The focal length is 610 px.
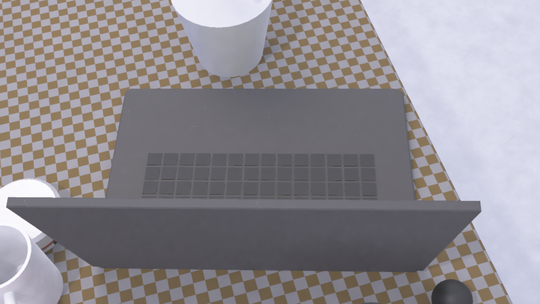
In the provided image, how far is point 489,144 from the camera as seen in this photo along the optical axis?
67.02 inches

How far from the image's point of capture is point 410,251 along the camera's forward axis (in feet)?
1.830

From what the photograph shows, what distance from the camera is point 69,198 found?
454 mm

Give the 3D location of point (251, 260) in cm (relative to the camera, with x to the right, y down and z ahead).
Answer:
(-1.8, 10.7, 60.7)

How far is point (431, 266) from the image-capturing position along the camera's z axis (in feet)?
2.128

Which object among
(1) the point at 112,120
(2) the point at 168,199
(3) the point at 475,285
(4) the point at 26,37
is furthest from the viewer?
(4) the point at 26,37

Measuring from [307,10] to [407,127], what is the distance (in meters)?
0.234

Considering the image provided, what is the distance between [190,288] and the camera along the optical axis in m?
0.644

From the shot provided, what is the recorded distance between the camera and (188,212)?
45.7 centimetres

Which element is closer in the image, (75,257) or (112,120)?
(75,257)

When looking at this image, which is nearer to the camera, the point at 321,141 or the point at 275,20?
the point at 321,141

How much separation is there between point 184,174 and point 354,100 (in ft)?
0.739

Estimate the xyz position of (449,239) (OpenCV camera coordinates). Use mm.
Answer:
(151, 74, 517)

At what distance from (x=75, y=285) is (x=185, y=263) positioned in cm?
12.4

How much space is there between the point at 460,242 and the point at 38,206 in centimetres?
43.5

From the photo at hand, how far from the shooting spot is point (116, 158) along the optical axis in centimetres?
71.8

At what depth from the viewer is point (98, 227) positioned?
0.501 metres
